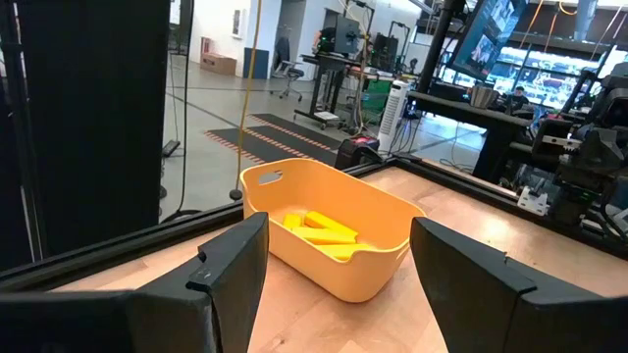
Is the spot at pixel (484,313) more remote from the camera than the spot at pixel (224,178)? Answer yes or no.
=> no
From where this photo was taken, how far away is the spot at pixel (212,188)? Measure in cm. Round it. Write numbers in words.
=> two hundred twenty-seven centimetres
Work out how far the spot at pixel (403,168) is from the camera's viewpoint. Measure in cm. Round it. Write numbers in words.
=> seventy-nine centimetres
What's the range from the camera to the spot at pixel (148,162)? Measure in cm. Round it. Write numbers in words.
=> one hundred forty-two centimetres
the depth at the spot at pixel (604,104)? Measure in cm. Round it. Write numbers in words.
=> forty-nine centimetres
